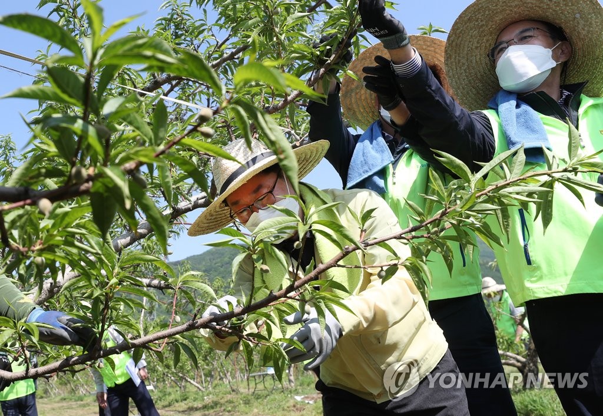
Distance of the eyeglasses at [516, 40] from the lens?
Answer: Around 85.8 inches.
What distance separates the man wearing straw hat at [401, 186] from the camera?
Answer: Around 88.0 inches.
